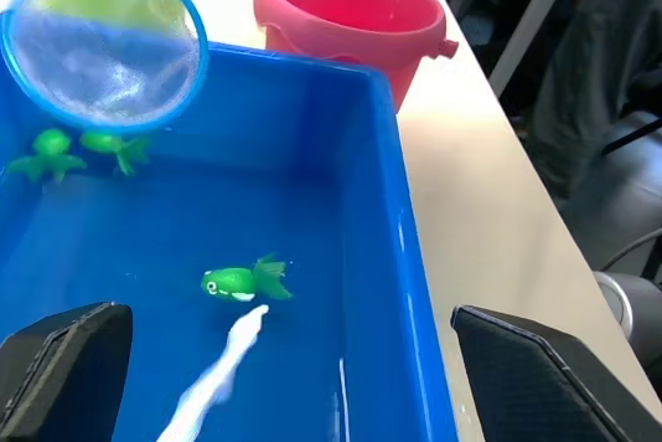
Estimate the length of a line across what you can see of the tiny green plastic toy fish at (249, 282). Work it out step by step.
Physical span ≈ 3.2 cm
Opposite edges: (208, 293), (283, 275)
Apparent span = √((283 - 208)² + (293 - 275)²) = 77 px
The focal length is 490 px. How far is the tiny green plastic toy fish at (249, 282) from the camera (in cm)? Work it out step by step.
Depth = focal length · physical span / apparent span = 490 · 3.2 / 77 = 20.4 cm
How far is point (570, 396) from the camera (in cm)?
6.5
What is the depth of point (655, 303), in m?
0.334
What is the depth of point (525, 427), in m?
0.076
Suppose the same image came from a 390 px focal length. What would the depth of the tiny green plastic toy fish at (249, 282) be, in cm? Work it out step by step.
Depth = focal length · physical span / apparent span = 390 · 3.2 / 77 = 16.2 cm
